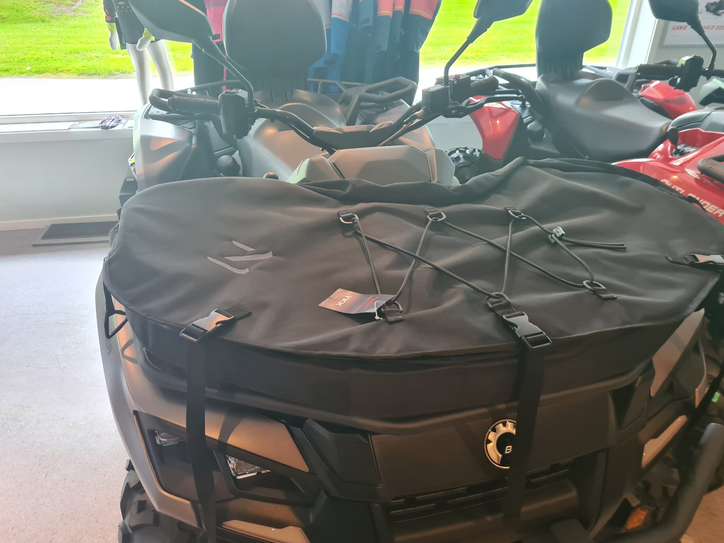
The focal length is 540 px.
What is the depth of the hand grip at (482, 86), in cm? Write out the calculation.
Endpoints: (469, 91), (498, 82)
True size ≈ 7.8 cm
Apparent size = √((498 - 469)² + (91 - 82)²) = 30 px
Depth = focal length × true size / apparent size = 540 × 7.8 / 30 = 140.4 cm
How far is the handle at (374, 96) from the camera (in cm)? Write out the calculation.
Endpoints: (342, 110), (417, 85)
True size ≈ 28.1 cm
Apparent size = √((417 - 342)² + (110 - 85)²) = 79 px
Depth = focal length × true size / apparent size = 540 × 28.1 / 79 = 192.1 cm
